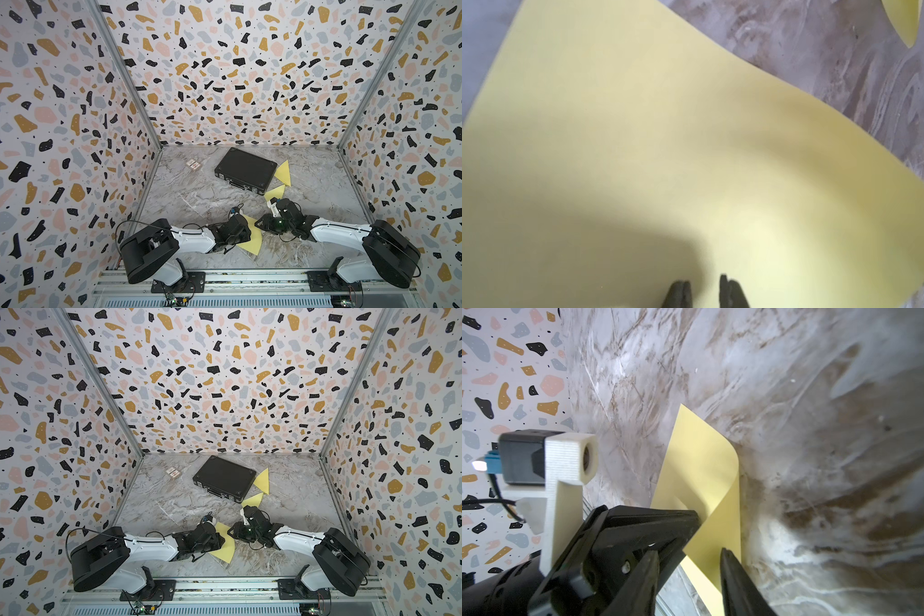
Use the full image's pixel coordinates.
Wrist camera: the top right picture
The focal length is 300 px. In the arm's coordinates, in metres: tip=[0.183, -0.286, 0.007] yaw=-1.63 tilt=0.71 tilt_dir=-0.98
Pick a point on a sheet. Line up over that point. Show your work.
Sheet: pixel (652, 147)
Spot straight below the gripper: (705, 294)
Gap right in the image ≈ -0.017 m
Gap up in the image ≈ 0.044 m
Image right, in the arm's axes = (cos(yaw), sin(yaw)) = (cos(-1.63), sin(-1.63)) = (-0.059, -0.998)
Image up, in the arm's axes = (-sin(yaw), cos(yaw)) = (0.998, -0.059)
Move = gap right · image right + gap up · image up = -0.017 · (-0.059, -0.998) + 0.044 · (0.998, -0.059) = (0.045, 0.014) m
Target = tip + move = (0.183, -0.286) + (0.045, 0.014) = (0.228, -0.272) m
Distance to move = √(0.045² + 0.014²) = 0.047 m
Lined up already (within 0.02 m)? 0.047 ≥ 0.02, so no
